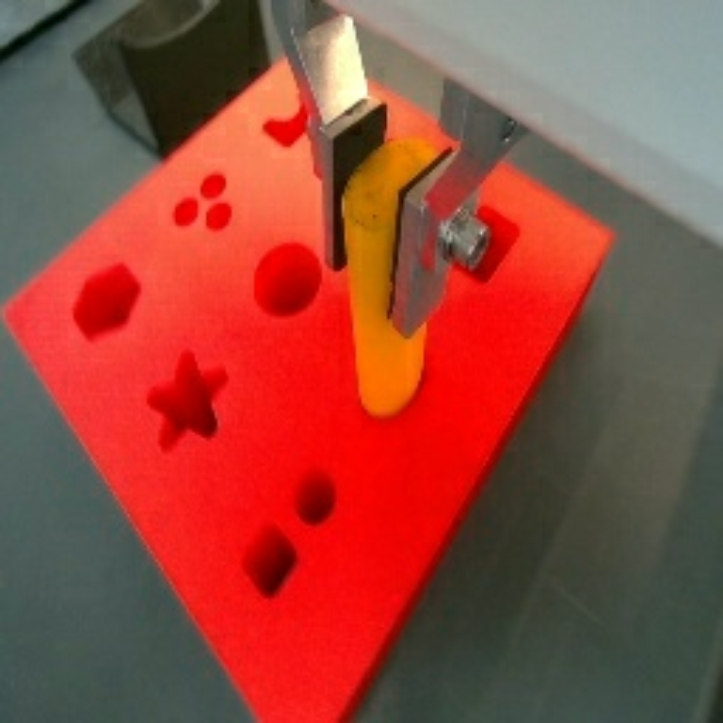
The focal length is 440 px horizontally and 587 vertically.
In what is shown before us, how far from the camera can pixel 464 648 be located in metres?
0.193

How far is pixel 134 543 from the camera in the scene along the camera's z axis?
0.733 feet

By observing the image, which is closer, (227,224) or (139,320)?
(139,320)

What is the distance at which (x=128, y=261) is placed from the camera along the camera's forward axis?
0.769ft

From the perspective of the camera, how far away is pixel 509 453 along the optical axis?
0.228 m

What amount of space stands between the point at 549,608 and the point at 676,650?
0.169 ft

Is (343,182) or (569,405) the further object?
(569,405)

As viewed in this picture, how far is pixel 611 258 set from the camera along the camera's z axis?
10.79 inches

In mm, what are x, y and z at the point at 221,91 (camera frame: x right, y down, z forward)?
(-107, -167, 359)

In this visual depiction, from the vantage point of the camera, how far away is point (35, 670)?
0.203 m

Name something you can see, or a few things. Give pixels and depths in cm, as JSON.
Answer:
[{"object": "hexagon", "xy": [108, 297], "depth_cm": 23.8}, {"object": "star", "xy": [187, 396], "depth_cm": 21.0}, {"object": "peg", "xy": [385, 306], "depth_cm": 14.5}, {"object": "red block", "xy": [170, 523], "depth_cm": 17.5}]

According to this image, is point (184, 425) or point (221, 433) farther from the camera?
point (184, 425)

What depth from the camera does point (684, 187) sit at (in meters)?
0.061

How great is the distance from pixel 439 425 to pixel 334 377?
0.048 metres

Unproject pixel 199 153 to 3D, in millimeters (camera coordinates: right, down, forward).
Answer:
(-93, -96, 267)

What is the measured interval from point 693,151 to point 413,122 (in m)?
0.223

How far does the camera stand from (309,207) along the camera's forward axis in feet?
0.791

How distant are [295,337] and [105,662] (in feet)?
0.467
